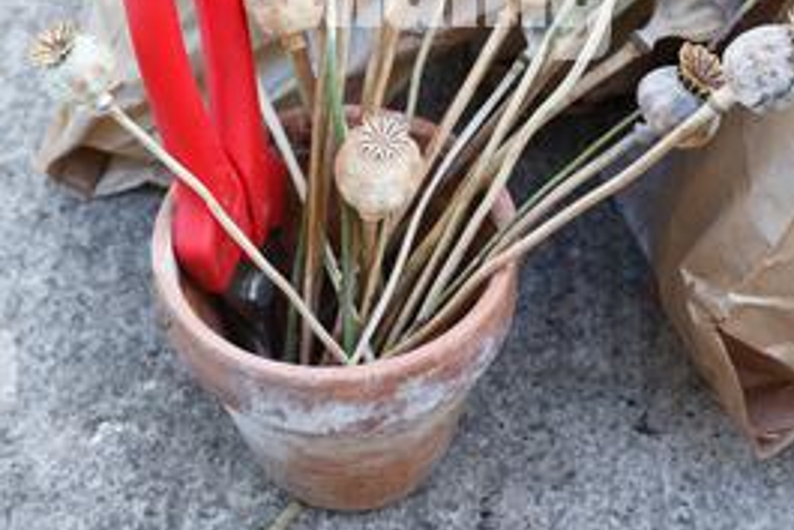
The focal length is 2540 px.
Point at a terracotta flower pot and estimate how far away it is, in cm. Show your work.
Location: (337, 402)
Edge pixels: (178, 354), (459, 414)
Size in the image = sqrt((459 - 178)^2 + (414 - 354)^2) = 287 px
Actual size ≈ 10.0 cm
Depth = focal length * actual size / size in the image = 2540 * 10.0 / 287 = 88.5 cm
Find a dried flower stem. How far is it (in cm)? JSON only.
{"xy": [540, 112], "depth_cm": 88.2}
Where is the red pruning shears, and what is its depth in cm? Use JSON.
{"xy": [178, 94], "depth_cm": 86.2}
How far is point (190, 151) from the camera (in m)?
0.878
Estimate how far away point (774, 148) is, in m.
0.915
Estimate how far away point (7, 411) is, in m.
0.993
